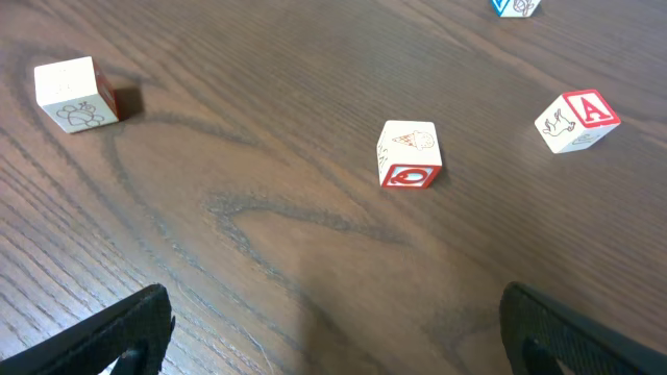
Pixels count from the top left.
What's the depth of the point at (607, 174) in this frame?
(a) 332 mm (b) 232 mm
=> (b)
What is the Euclidean distance between the point at (202, 221) and the point at (306, 67)?
(a) 137 mm (b) 63 mm
=> (a)
Estimate the distance from the camera to the point at (381, 185).
(a) 308 mm (b) 98 mm (c) 143 mm (d) 210 mm
=> (d)
